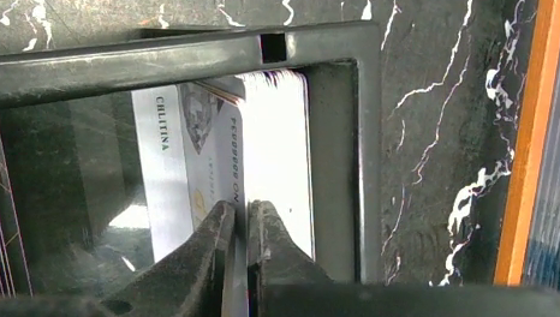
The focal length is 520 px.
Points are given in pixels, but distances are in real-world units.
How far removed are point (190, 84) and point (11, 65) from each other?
8.3cm

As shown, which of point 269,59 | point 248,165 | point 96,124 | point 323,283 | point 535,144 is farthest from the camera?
point 535,144

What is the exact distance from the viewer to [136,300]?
0.077 m

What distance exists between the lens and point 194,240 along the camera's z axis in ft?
0.359

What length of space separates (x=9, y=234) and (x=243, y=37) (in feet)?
0.354

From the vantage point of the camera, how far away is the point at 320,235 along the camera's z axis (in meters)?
0.169

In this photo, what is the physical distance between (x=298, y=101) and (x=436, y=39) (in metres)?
0.138

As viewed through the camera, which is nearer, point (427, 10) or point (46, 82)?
point (46, 82)

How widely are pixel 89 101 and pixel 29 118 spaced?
0.020m

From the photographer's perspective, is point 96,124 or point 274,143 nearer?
point 274,143

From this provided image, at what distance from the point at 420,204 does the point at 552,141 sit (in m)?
0.095

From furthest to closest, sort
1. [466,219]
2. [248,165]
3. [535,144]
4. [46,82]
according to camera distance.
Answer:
[466,219] → [535,144] → [248,165] → [46,82]

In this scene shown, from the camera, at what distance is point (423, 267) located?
0.296 meters

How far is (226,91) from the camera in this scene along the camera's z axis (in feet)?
0.501

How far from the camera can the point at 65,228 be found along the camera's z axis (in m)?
0.182

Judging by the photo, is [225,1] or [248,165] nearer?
[248,165]

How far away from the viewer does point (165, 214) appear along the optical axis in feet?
0.652

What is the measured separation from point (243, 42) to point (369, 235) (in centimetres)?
7.8

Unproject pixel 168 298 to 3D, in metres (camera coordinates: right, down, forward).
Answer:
(-0.017, 0.021, 0.078)

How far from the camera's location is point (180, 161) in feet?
0.642

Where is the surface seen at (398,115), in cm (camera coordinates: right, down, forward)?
(5.9, -2.1, 26.0)

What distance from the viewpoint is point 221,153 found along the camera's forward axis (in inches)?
6.40

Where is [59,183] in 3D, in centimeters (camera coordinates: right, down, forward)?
(-7.6, 0.8, 17.7)
